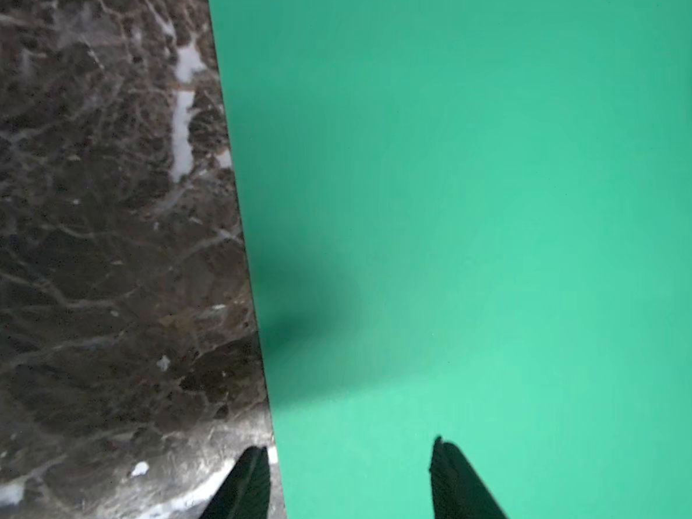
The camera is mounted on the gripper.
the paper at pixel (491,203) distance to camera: 14.8 centimetres.
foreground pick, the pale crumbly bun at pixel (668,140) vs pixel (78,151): Pale crumbly bun not visible.
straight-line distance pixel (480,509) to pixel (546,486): 11.9 centimetres.
